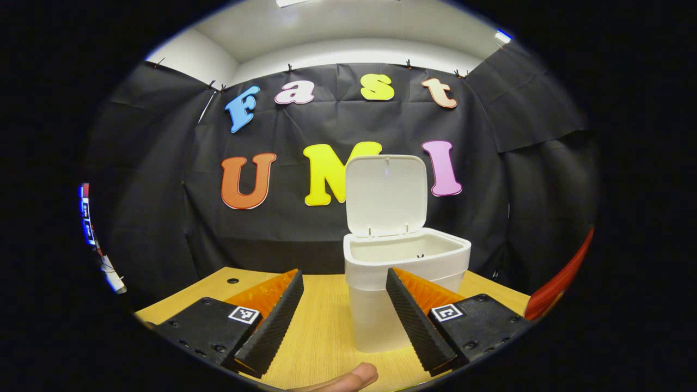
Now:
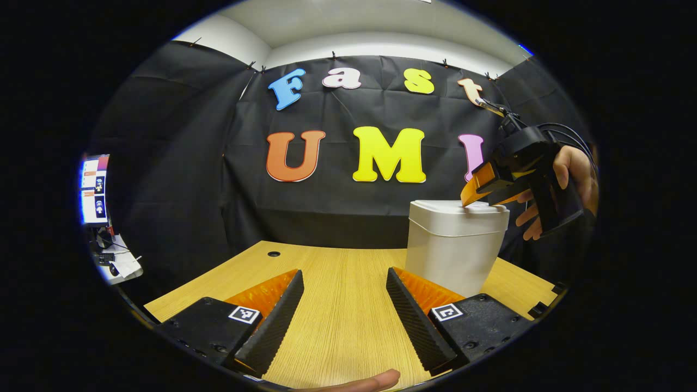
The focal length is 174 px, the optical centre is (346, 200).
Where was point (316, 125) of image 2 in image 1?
[268, 147]
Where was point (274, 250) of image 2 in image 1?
[233, 277]
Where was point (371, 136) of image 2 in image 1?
[321, 155]
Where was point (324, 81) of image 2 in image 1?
[277, 98]
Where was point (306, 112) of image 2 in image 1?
[258, 133]
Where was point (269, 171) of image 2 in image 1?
[224, 198]
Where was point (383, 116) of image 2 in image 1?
[336, 131]
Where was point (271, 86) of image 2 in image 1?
[227, 106]
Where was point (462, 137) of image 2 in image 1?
[427, 145]
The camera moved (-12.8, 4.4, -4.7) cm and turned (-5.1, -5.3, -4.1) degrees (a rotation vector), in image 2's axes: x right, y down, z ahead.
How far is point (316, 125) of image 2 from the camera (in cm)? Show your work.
In image 1: (268, 147)
Lens distortion: too large to triangulate
Estimated depth ≈ 72.9 cm
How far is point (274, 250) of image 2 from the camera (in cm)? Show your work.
In image 1: (233, 277)
Lens distortion: too large to triangulate
Estimated depth ≈ 62.0 cm
